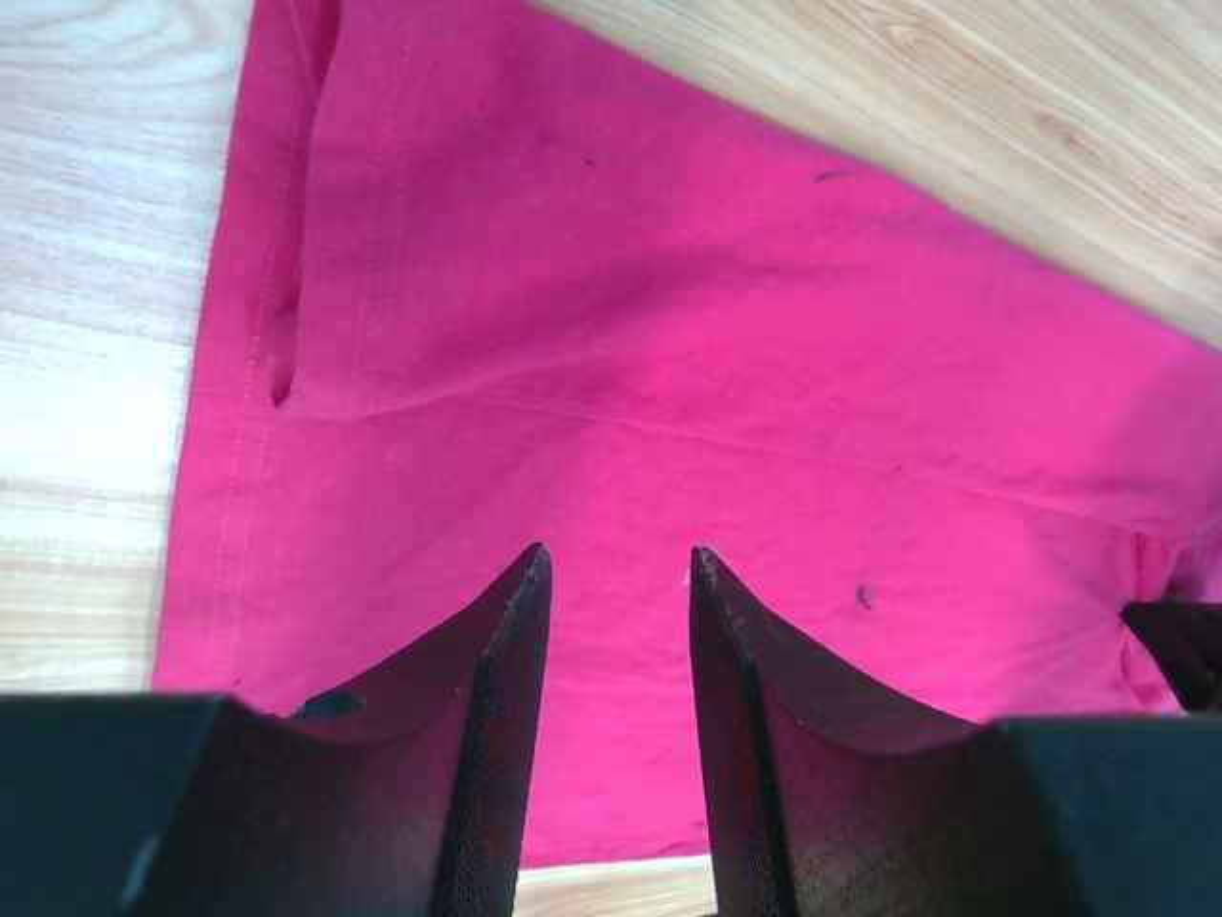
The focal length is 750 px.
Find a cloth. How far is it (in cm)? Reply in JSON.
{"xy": [531, 295], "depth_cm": 21.9}
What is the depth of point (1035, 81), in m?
0.249
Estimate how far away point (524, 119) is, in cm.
19.3
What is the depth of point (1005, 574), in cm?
38.6
